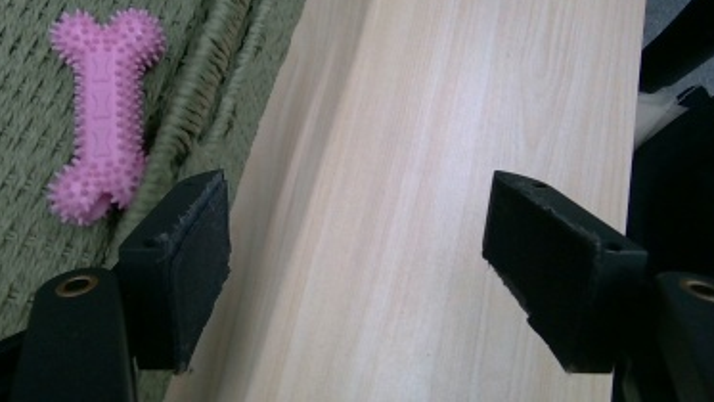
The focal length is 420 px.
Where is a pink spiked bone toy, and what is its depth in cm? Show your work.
Location: (108, 52)
Edge pixels: (107, 25), (107, 209)
Span in the image = 209 - 25 = 184 px
Physical span ~ 9.9 cm
Depth = focal length * physical span / span in the image = 420 * 9.9 / 184 = 22.6 cm
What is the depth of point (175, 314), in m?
0.07
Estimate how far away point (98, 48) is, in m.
0.22
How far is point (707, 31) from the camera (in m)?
0.44
